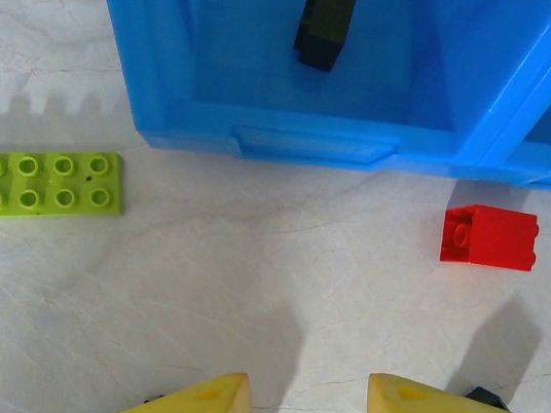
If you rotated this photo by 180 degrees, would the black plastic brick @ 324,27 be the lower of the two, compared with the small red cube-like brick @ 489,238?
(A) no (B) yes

B

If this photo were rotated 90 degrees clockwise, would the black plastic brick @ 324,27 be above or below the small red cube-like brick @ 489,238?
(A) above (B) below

A

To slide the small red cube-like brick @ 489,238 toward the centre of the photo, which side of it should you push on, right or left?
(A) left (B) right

B

